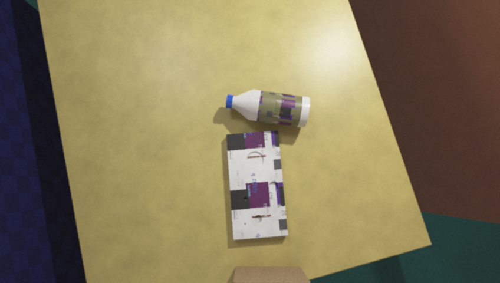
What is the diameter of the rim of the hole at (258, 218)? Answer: 14 millimetres
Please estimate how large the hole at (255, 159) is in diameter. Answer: 36 millimetres
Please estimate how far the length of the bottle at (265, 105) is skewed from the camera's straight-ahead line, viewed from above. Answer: 85°
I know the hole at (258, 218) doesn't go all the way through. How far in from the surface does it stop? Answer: 7 millimetres
